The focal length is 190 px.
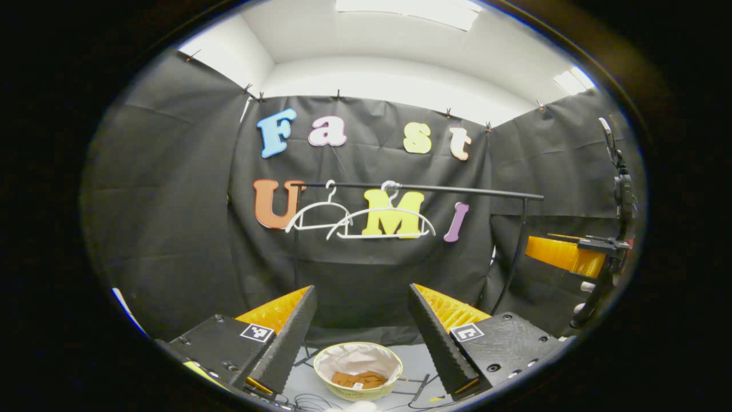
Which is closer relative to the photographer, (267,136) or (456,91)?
(267,136)

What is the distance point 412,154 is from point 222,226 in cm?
113.5

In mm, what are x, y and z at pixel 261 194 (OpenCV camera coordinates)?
(-549, -86, 865)

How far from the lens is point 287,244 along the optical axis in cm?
89.3

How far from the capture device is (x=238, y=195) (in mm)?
828

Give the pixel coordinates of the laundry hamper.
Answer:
(358, 370)

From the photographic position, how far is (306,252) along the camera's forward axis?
88.9 centimetres

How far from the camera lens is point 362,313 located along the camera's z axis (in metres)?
0.943

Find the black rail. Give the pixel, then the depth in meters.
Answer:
(423, 189), 0.483 meters

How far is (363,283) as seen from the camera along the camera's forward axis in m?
0.940

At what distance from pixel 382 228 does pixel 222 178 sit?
3.001 feet

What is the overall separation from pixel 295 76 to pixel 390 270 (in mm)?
1539

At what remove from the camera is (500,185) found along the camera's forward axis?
91.0 cm

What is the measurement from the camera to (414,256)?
976 millimetres

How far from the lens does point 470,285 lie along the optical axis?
0.952 meters

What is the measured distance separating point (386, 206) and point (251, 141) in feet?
2.896

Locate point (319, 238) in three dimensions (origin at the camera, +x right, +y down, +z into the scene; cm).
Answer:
(-22.6, 16.8, 89.8)
